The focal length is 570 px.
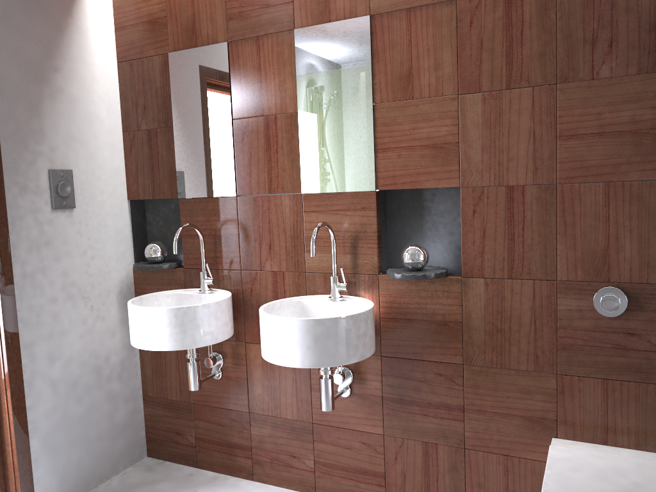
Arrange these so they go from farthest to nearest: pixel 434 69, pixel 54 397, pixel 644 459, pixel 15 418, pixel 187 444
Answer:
1. pixel 187 444
2. pixel 54 397
3. pixel 15 418
4. pixel 434 69
5. pixel 644 459

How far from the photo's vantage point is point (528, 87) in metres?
1.86

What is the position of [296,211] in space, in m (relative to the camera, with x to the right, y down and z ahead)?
(-0.13, -0.14, 2.29)

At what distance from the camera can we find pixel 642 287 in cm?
177

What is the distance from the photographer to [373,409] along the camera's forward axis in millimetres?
2233

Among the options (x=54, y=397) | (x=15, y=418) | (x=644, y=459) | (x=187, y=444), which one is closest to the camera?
(x=644, y=459)

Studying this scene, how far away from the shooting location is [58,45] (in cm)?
235

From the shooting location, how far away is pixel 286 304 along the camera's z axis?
2.21 metres

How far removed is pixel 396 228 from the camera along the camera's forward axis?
223 centimetres

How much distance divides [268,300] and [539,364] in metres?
1.09

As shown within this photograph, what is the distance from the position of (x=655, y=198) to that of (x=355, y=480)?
4.99 feet

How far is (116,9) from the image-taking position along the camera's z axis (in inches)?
102

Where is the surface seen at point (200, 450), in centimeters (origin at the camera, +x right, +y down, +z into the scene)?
(-59, 95, 266)

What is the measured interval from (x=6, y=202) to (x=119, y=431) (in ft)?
3.85

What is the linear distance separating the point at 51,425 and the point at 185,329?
2.47 ft

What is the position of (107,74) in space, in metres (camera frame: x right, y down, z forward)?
(-1.00, -0.78, 2.58)

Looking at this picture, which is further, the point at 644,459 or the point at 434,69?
the point at 434,69

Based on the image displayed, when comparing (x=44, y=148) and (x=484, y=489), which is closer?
(x=484, y=489)

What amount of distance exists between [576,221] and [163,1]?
1919 mm

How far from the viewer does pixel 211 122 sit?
2.42 m

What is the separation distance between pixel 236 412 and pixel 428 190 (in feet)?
4.26

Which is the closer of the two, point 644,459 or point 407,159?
point 644,459

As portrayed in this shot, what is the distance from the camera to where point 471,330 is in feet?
6.65
